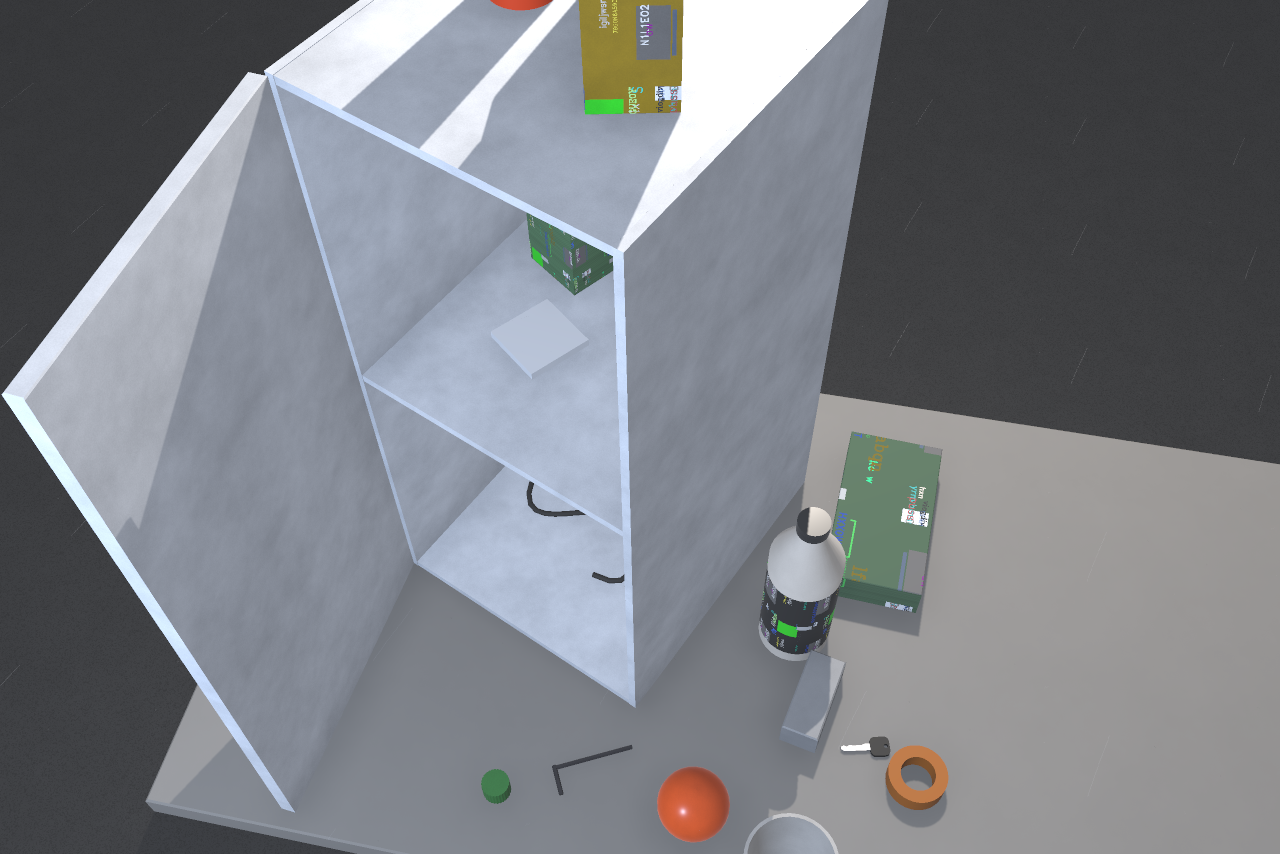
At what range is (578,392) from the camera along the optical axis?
1050 millimetres

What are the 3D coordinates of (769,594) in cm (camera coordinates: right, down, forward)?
(12.1, 15.6, 118.5)

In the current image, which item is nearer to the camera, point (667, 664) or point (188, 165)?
point (188, 165)

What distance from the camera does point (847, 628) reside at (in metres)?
1.271

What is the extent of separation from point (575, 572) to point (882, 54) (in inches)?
83.52

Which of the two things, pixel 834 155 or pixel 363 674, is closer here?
pixel 834 155

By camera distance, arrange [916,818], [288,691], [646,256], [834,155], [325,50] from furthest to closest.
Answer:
[916,818], [288,691], [834,155], [325,50], [646,256]

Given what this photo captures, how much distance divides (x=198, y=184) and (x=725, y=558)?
0.652 m

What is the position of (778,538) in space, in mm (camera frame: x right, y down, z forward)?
(126, 102, 1159)

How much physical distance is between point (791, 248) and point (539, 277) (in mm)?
261

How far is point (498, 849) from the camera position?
1.143 meters

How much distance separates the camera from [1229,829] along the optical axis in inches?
45.23

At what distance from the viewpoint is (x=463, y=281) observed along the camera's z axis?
112.5 centimetres

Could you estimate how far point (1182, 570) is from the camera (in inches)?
51.47

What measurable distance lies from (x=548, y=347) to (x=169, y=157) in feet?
6.862

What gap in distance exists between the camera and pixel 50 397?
0.680 meters

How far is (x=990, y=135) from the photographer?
2.862 m

